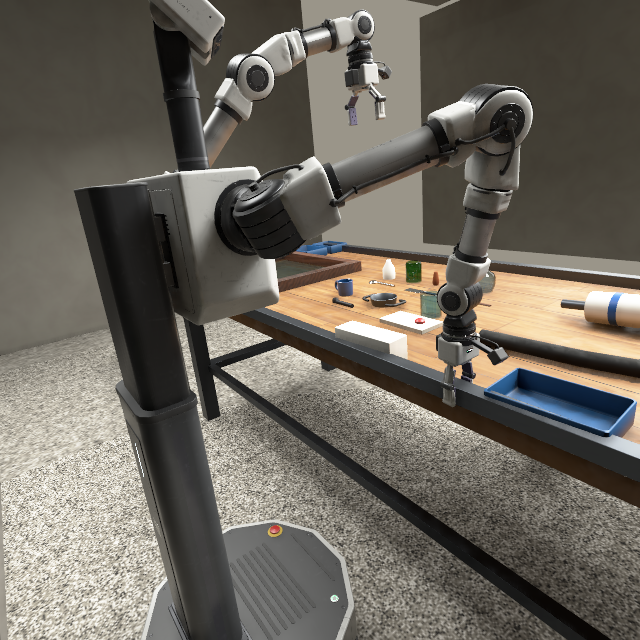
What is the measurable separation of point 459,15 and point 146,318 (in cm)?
713.5

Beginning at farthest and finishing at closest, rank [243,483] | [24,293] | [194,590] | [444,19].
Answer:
[444,19] → [24,293] → [243,483] → [194,590]

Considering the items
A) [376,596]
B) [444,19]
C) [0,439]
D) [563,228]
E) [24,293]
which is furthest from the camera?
[444,19]

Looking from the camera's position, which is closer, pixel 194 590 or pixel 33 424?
pixel 194 590

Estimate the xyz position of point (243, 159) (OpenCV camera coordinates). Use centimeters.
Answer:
(-88.8, -186.2, 503.8)

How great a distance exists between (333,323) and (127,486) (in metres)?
1.377

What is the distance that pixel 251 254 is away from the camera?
782 mm

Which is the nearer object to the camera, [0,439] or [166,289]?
[166,289]

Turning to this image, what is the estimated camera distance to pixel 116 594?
1.515 metres

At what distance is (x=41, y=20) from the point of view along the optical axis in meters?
3.711

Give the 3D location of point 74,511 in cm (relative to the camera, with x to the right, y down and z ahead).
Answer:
(-109.4, 85.3, 193.5)

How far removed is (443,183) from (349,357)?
256.87 inches

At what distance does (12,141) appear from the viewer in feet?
12.338

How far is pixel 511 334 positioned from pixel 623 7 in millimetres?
5465

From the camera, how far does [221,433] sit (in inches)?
95.57

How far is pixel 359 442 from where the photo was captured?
2.228m

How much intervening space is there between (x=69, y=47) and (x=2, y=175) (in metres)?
1.287

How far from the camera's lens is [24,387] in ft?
10.765

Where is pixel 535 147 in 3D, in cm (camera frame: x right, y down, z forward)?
(282.7, -226.3, 569.6)

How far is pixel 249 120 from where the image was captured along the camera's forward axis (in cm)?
498.6

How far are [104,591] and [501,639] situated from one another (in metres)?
1.314

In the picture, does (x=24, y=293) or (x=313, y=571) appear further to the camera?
(x=24, y=293)

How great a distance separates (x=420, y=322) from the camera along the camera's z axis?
4.380ft
